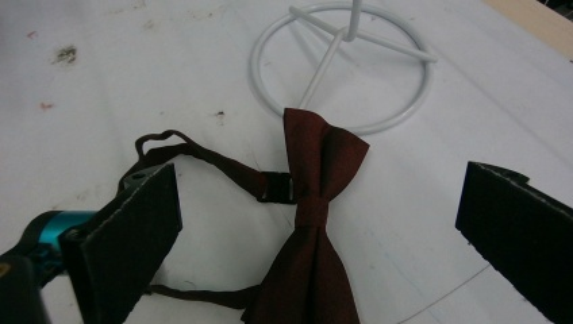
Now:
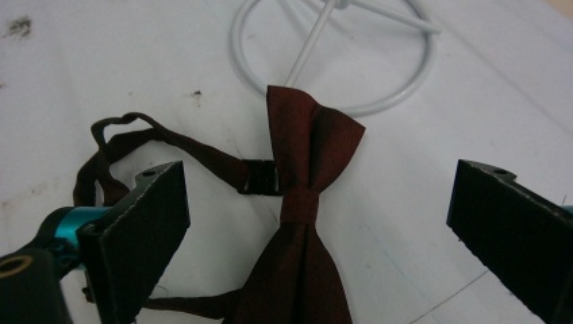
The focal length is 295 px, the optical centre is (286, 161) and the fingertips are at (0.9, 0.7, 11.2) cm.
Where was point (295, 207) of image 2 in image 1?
[308, 212]
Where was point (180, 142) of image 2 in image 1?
[207, 156]
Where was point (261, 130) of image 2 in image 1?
[277, 146]
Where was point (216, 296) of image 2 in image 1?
[238, 290]
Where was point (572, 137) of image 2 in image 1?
[556, 154]
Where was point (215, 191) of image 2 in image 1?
[236, 199]
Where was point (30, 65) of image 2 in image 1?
[75, 88]
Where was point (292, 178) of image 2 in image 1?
[306, 188]
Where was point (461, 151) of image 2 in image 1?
[456, 167]
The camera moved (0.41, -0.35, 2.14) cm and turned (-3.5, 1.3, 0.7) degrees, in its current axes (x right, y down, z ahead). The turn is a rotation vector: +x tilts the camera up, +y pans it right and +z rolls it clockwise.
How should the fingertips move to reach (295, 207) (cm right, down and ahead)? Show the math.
Same point in image 1: (308, 212)
Lens distortion: small
Without the rotation = (308, 212) rotated by (3.5, -1.3, -0.7) degrees = (302, 193)
Disparity in y = 193 - 207 = -14 px
Pixels from centre = 193 - 161 = 32 px
Depth = (focal length * move down - pixels from centre * move ahead) / disparity = (295 * (-0.35) - 32 * 2.14) / (-14) = (-103.25 - 68.48) / (-14) = -171.73 / (-14) = 12.3 cm
Right of the camera = (x - centre x) * depth / focal length = (295 - 286) * 12.3 / 295 = 0.4 cm
Down from the camera = (y - centre y) * depth / focal length = (207 - 161) * 12.3 / 295 = 1.9 cm
From the fingertips = (right, down, depth) - fingertips = (0.4, 1.9, 12.3) - (0.9, 0.7, 11.2) = (-0.5, 1.2, 1.1) cm
If I closed now, would that point be between the fingertips? maybe
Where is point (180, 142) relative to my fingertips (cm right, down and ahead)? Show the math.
Same point in image 1: (207, 156)
Lens distortion: small
Without the rotation = (207, 156) rotated by (3.5, -1.3, -0.7) degrees = (199, 139)
Disparity in x = 199 - 180 = 19 px
Pixels from centre = 199 - 286 = -87 px
Depth = (focal length * move right - pixels from centre * move ahead) / disparity = (295 * 0.41 - (-87) * 2.14) / 19 = (120.95 - (-186.18)) / 19 = 307.13 / 19 = 16.2 cm
Right of the camera = (x - centre x) * depth / focal length = (180 - 286) * 16.2 / 295 = -5.8 cm
Down from the camera = (y - centre y) * depth / focal length = (142 - 161) * 16.2 / 295 = -1.0 cm
From the fingertips = (right, down, depth) - fingertips = (-5.8, -1.0, 16.2) - (0.9, 0.7, 11.2) = (-6.7, -1.7, 5.0) cm
If I closed now, would that point be between the fingertips? no
